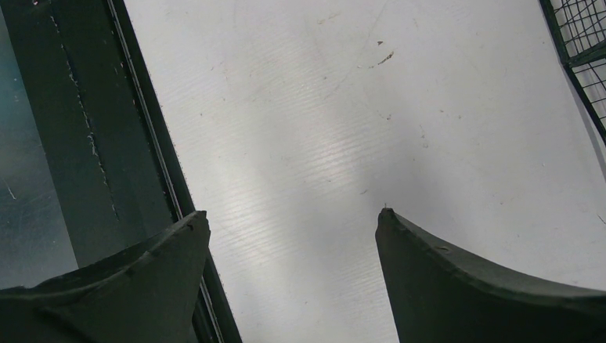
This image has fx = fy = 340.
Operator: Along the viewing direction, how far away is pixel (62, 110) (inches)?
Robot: 15.0
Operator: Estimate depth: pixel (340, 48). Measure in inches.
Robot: 13.0
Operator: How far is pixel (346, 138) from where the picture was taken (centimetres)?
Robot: 32.7
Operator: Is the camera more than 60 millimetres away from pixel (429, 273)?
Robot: Yes
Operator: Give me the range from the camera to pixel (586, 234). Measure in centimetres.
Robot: 29.2
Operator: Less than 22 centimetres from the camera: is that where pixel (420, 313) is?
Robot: Yes
